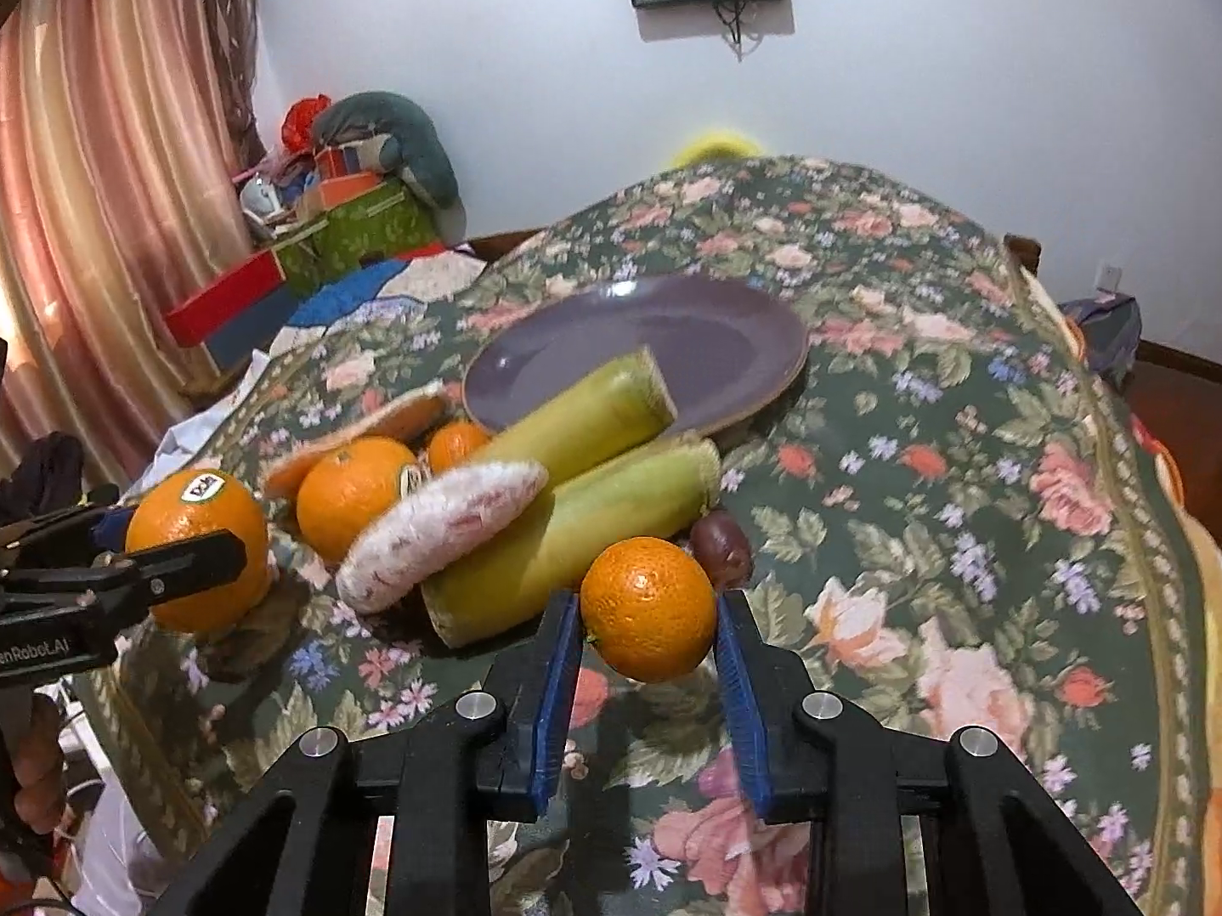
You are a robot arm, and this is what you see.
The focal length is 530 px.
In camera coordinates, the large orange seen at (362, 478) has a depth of 193 millimeters.
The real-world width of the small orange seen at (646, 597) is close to 28 millimeters.
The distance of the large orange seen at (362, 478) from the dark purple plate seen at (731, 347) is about 207 millimeters.
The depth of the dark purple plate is 293 millimeters.
